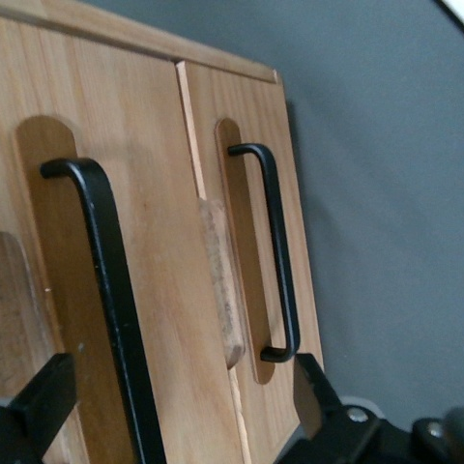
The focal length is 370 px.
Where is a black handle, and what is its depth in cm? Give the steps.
Pixel: (86, 173)
Edges: (68, 159), (158, 422)
Apparent span = √((158 − 68)² + (422 − 159)²) = 278 px
True span ≈ 11.5 cm
Depth = focal length × true span / apparent span = 370 × 11.5 / 278 = 15.3 cm
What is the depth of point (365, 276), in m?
0.361
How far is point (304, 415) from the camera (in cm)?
12.1
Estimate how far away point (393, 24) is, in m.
0.305
